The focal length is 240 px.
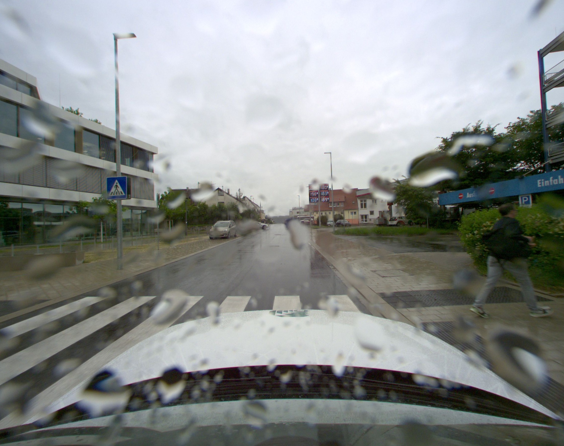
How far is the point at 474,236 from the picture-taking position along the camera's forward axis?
3.52 metres

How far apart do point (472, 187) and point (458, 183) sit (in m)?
4.19

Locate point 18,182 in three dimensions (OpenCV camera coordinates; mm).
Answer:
(-23942, -3665, 22132)

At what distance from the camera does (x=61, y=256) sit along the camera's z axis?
878 centimetres

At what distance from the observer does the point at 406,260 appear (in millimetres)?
8091

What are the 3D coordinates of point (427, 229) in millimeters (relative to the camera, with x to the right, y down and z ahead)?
(12882, 542, 21123)

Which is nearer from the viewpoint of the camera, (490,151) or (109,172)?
(490,151)

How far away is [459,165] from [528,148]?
19.0ft

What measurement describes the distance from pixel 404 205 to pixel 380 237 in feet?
14.5

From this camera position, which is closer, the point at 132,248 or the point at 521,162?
the point at 132,248

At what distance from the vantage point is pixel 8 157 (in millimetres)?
21455

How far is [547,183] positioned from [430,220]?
10.0 m

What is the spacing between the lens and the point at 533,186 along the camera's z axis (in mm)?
13589

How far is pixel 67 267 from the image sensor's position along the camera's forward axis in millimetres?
8724

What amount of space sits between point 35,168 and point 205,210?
31.8m

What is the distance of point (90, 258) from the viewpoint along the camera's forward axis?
1078 centimetres

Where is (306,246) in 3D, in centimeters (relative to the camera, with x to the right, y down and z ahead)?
(437, 413, 4340)

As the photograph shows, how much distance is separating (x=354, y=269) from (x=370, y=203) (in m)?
59.2

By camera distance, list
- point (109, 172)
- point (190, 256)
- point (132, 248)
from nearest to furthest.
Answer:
point (190, 256)
point (132, 248)
point (109, 172)

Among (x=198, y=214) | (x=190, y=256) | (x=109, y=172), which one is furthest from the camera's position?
(x=198, y=214)

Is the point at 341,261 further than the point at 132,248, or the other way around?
the point at 132,248

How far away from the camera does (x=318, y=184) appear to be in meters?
41.1

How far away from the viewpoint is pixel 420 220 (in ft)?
74.5
